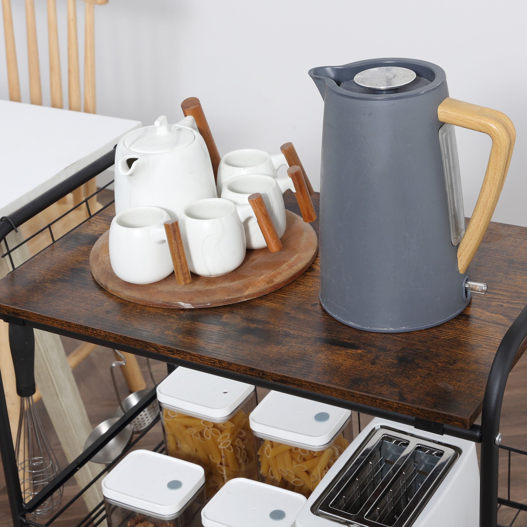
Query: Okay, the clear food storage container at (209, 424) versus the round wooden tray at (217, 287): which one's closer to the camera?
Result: round wooden tray
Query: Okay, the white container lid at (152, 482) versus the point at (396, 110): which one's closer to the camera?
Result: point at (396, 110)
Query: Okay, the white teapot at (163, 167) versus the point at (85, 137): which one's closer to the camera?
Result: white teapot at (163, 167)
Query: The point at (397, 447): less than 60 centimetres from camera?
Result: no
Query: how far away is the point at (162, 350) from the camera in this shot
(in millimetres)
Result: 928
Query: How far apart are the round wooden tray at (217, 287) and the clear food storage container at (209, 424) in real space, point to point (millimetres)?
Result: 217
